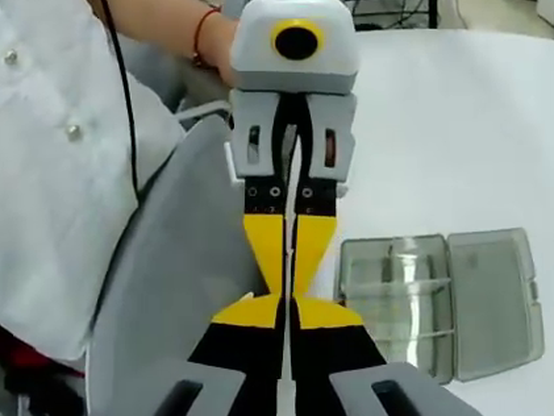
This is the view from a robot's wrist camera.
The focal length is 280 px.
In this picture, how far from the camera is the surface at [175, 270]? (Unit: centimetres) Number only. 28.2
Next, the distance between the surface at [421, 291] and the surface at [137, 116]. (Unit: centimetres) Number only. 36.1
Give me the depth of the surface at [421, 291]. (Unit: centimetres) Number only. 28.1
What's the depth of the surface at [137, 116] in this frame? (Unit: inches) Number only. 9.6
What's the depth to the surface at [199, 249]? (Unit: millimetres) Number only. 305
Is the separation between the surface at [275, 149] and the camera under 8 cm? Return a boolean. False
